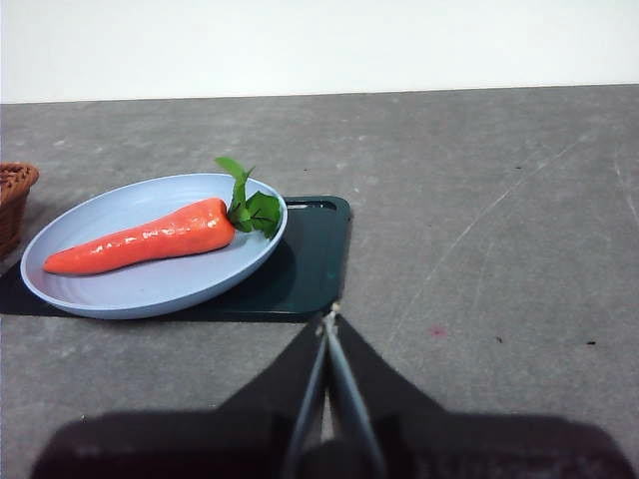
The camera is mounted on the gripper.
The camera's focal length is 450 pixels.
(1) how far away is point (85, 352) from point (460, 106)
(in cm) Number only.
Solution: 54.9
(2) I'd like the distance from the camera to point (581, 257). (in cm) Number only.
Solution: 33.2
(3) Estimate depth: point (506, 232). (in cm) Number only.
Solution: 36.7
